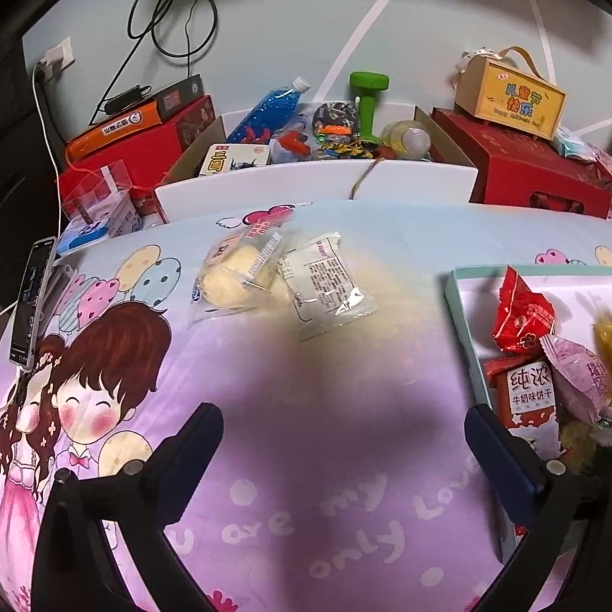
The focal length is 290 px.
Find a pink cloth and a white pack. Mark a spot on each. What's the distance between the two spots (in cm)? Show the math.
Pink cloth: at (295, 471), depth ≈ 16.3 cm
White pack: at (326, 287), depth ≈ 21.8 cm
Gap across the image ≈ 12.1 cm
Depth gap = 21.8 - 16.3 = 5.5 cm
Straight-line distance = √(gap across the image² + depth gap²) = √(12.1² + 5.5²) = 13.3 cm
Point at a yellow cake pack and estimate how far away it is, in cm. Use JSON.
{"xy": [237, 278], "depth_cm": 19.9}
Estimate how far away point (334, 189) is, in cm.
31.6
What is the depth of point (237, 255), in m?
0.204
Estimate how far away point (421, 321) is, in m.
0.223
